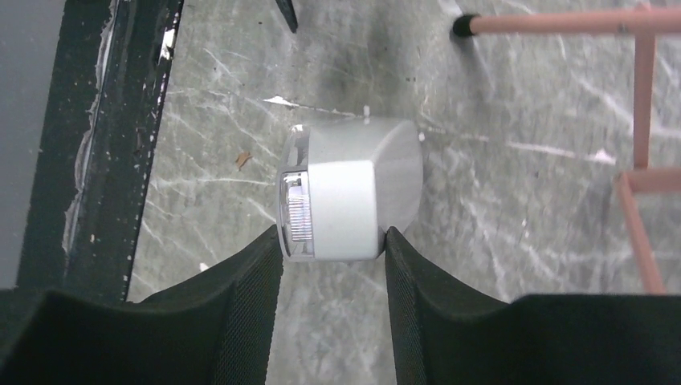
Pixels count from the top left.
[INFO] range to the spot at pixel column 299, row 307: 332 millimetres.
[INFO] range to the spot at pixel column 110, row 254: 345 millimetres.
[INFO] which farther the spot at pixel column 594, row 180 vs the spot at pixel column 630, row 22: The spot at pixel column 594, row 180.
